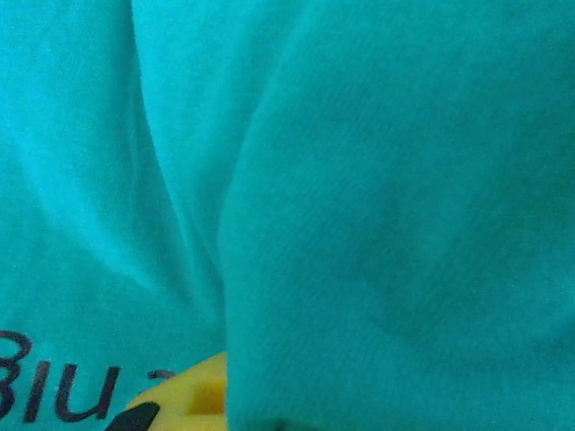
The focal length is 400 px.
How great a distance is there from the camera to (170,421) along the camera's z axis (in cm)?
6.1

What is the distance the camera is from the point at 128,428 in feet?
0.193

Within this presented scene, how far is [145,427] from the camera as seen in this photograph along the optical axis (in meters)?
0.059

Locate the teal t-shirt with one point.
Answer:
[378,167]

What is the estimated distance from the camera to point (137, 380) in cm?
11.0
